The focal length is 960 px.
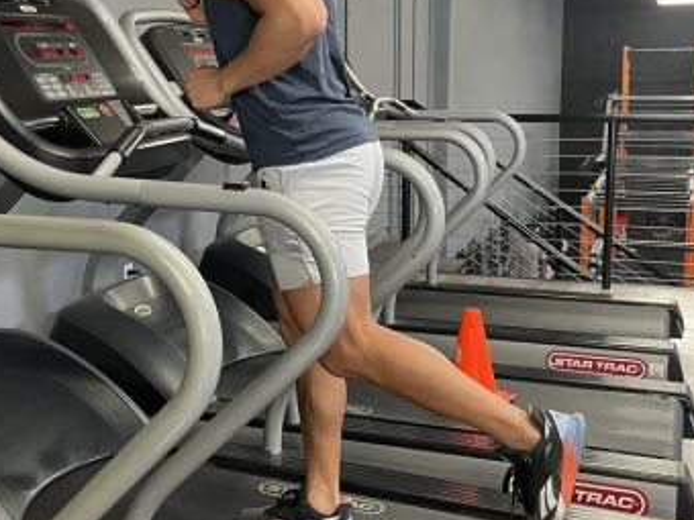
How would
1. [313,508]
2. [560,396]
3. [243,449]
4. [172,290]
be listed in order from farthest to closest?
[560,396], [243,449], [313,508], [172,290]

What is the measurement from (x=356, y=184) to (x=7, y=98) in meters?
0.79

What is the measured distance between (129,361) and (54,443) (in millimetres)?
639

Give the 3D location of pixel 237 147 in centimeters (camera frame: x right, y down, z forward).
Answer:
(-28, -29, 246)

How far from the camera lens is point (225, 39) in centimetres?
183

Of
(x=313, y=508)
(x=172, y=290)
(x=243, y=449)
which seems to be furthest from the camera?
(x=243, y=449)

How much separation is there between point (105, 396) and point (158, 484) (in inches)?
29.2

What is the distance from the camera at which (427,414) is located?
2.91 meters

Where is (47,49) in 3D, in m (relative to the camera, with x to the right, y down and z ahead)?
(-0.71, -0.50, 2.22)

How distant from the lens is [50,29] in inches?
89.6

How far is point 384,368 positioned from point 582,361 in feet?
5.69

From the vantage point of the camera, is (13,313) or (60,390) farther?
(13,313)

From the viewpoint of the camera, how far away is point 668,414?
291 centimetres

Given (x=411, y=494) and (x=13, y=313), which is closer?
(x=411, y=494)

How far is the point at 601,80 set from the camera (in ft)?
45.7

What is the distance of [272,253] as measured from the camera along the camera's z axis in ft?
6.12

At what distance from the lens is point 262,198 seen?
5.16 feet

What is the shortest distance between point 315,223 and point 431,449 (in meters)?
1.23

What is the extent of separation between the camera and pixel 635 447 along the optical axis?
271 cm

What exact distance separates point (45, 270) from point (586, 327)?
2.10 m

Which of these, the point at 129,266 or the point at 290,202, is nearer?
the point at 290,202

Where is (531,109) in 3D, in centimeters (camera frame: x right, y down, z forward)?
(232, -191, 1204)

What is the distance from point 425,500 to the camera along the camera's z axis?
2285mm
